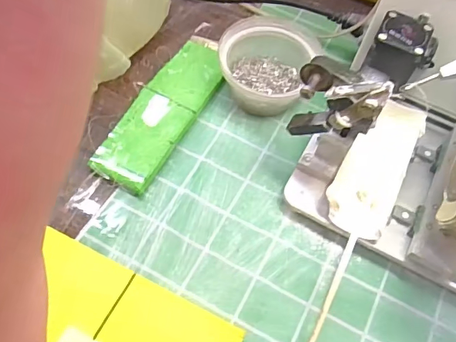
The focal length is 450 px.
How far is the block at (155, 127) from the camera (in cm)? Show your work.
Opposite edges: (211, 47), (113, 181)
Real size ≈ 16.3 cm
Size in pixels = √((211 − 113)² + (181 − 47)²) = 166 px
Distance from the camera = focal length × real size / size in pixels = 450 × 16.3 / 166 = 44.2 cm
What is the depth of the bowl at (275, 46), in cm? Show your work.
Opposite edges: (218, 52), (325, 52)
Real size ≈ 10.8 cm
Size in pixels = 325 − 218 = 107 px
Distance from the camera = focal length × real size / size in pixels = 450 × 10.8 / 107 = 45.4 cm
